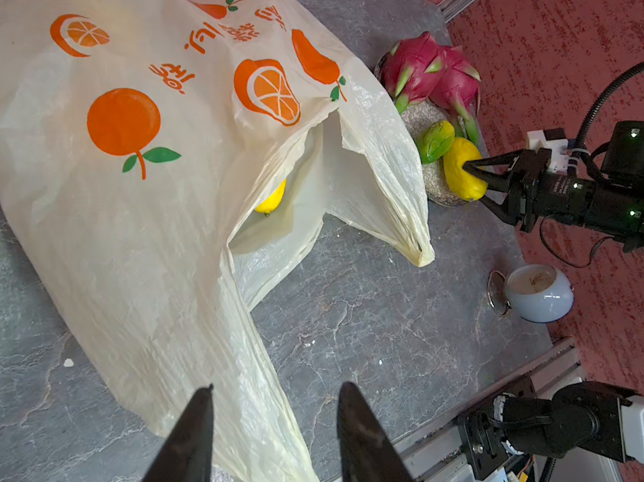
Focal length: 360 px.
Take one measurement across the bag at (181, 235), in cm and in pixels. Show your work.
True size ~ 31.9 cm
Edges: (57, 308), (395, 111)
Size in the image = sqrt((395 - 57)**2 + (308 - 111)**2) = 391 px
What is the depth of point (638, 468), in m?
0.628
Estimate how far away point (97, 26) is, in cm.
25.1
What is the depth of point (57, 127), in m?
0.219
